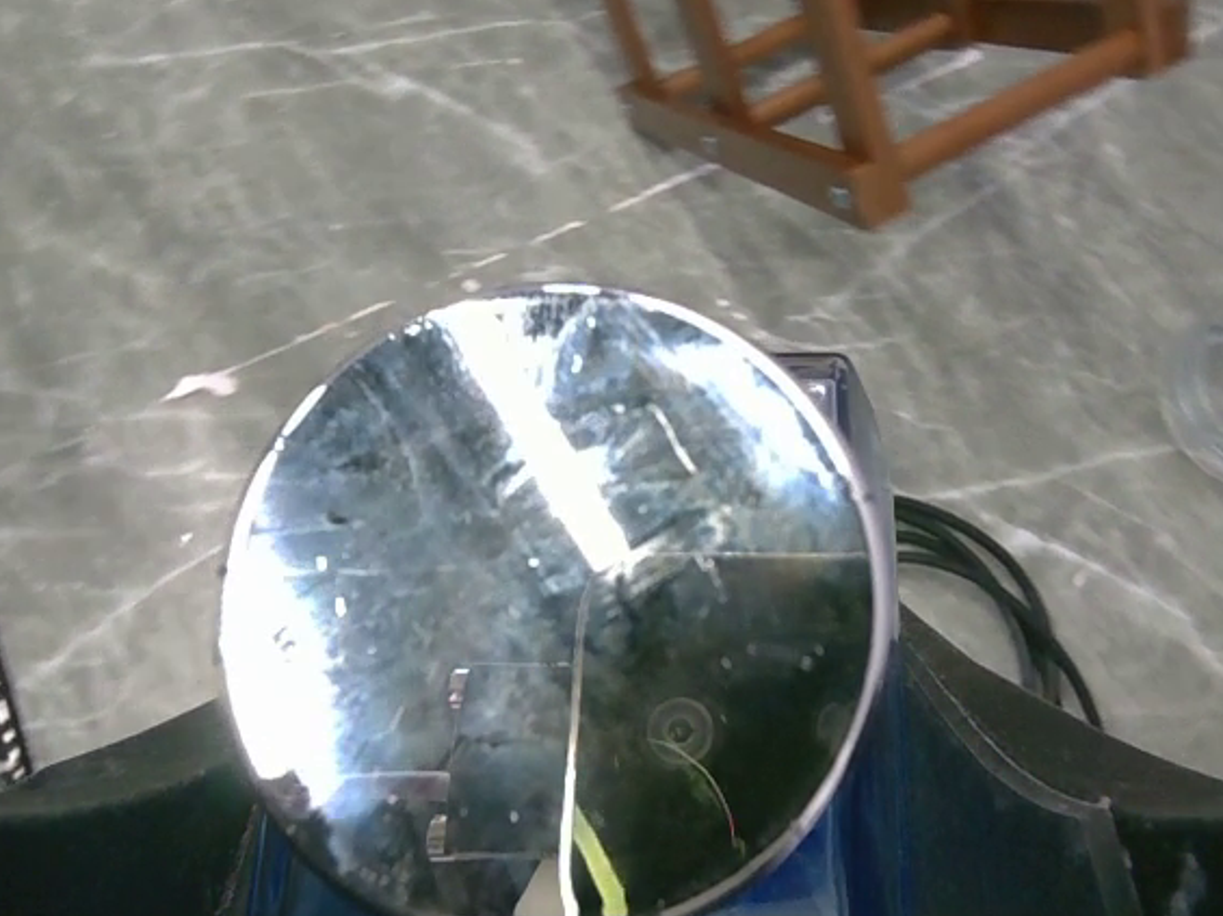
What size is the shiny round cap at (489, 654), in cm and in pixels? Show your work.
True size ≈ 5.5 cm
Opposite edges: (258, 783), (848, 455)
Size in the image = sqrt((848 - 258)^2 + (783 - 455)^2) = 675 px
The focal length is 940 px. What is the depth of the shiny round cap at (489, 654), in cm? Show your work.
Distance from the camera = focal length * true size / size in the image = 940 * 5.5 / 675 = 7.7 cm
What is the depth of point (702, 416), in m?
0.081
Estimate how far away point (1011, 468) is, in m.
0.432
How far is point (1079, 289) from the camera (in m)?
0.455
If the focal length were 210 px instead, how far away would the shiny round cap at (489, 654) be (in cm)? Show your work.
Distance from the camera = focal length * true size / size in the image = 210 * 5.5 / 675 = 1.7 cm
